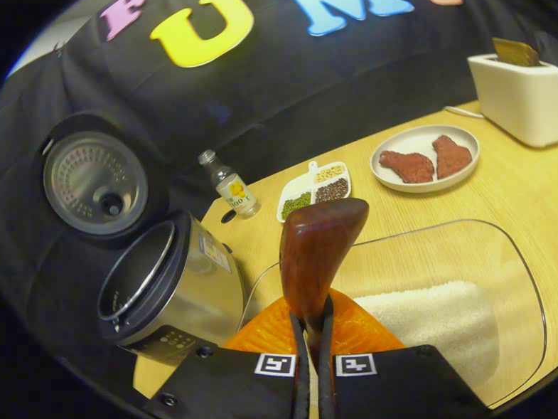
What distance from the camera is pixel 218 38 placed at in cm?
47.1

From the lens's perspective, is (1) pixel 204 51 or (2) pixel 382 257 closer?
(2) pixel 382 257

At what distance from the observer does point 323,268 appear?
0.289 ft

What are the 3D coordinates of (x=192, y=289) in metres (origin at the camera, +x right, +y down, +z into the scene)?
(-0.091, 0.093, 0.210)

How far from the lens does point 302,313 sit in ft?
0.337

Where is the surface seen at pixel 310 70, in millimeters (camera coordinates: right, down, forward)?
(74, -445, 530)

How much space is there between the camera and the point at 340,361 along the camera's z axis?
0.205ft

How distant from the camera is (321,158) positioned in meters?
0.619

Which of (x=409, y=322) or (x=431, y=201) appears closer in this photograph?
(x=409, y=322)

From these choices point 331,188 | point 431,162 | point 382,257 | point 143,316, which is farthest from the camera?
point 331,188

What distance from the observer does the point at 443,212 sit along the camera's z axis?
25.7 cm

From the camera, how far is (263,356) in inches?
2.72

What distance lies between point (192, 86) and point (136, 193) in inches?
19.11

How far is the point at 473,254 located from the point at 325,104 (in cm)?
58.5

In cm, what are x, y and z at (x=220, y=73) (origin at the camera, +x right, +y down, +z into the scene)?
(-19.7, -45.1, 55.7)

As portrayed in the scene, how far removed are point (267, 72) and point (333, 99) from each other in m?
0.215

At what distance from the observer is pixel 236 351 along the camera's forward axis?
0.071 metres

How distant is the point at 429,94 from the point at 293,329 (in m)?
0.766

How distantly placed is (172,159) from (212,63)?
1.274ft

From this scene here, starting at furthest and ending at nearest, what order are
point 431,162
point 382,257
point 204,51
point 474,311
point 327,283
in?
point 204,51 → point 431,162 → point 382,257 → point 474,311 → point 327,283

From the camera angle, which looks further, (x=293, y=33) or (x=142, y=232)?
(x=293, y=33)

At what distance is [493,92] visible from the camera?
0.712ft

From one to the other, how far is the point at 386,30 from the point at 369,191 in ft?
1.855
